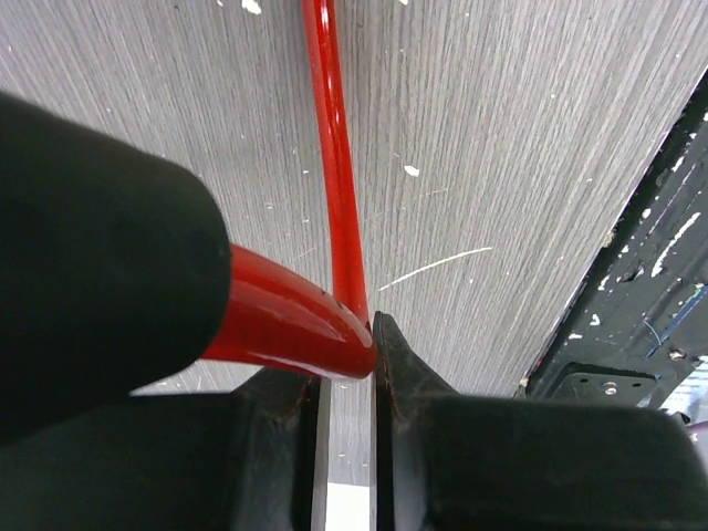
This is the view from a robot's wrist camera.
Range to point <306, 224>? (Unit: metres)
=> The camera is 0.261 metres from point <306, 224>.
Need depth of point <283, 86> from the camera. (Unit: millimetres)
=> Roughly 202 millimetres from the viewpoint.
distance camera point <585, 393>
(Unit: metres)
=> That's 0.035 metres.
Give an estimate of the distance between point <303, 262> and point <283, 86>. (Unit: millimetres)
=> Around 117 millimetres.
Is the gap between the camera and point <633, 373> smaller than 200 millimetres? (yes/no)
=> no
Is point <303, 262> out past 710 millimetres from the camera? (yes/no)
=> no
